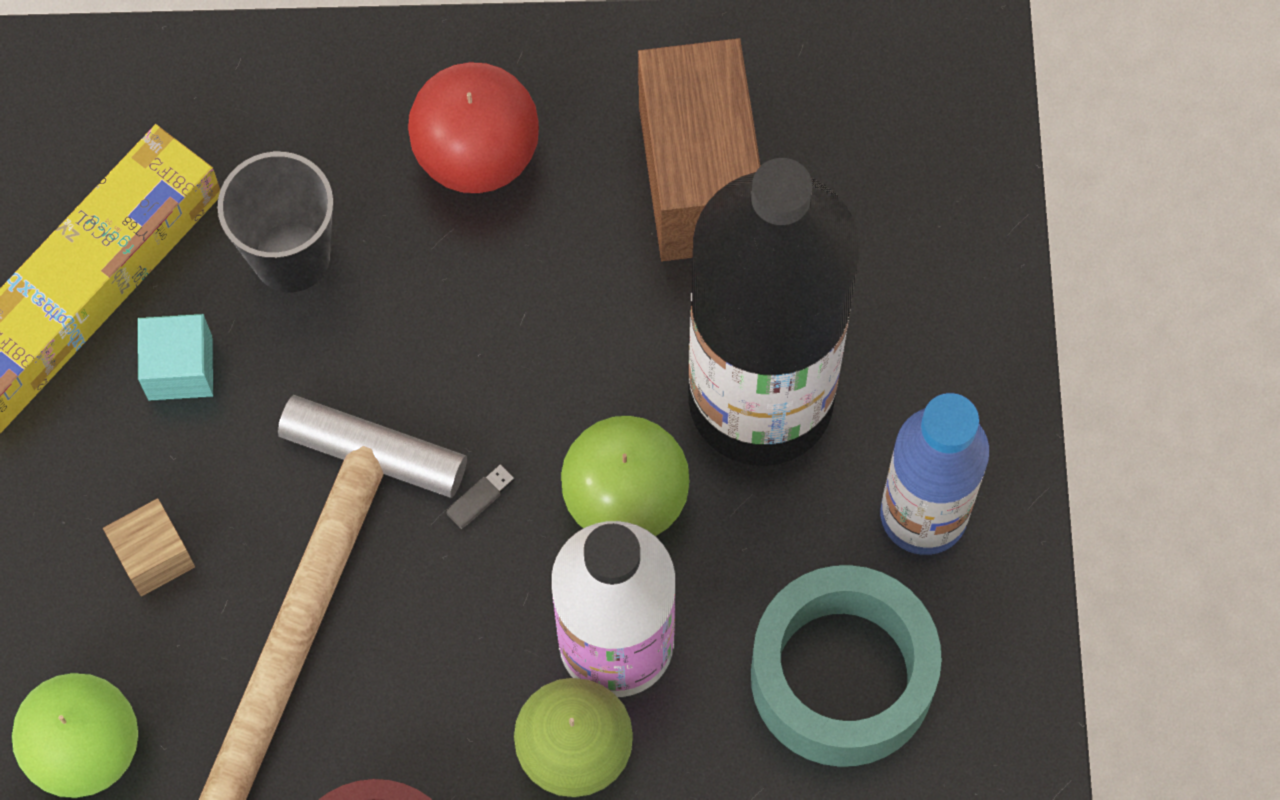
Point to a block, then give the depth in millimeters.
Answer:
(693, 132), 1716 millimeters

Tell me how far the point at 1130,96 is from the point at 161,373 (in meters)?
1.32

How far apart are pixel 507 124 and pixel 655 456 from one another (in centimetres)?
22.7

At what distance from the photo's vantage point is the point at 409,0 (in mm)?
2797

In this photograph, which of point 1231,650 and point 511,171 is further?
point 1231,650

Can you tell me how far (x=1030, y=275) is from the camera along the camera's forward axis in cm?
177.1

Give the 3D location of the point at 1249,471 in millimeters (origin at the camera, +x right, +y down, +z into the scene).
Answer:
(553, 65, 2630)

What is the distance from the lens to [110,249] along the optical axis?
1734mm

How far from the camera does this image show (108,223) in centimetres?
174.0

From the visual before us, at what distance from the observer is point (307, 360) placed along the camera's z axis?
1754 mm

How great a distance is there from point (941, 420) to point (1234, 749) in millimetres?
1084

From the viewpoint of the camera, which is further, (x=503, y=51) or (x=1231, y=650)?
(x=1231, y=650)

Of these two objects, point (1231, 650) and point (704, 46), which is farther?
point (1231, 650)

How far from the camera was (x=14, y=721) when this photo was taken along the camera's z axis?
1.64 m

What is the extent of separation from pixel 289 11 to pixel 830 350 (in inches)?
18.26

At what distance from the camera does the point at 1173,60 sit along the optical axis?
2.77 meters

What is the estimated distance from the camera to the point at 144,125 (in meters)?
1.81

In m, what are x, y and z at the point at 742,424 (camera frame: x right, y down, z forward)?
(0.059, 0.014, 1.666)
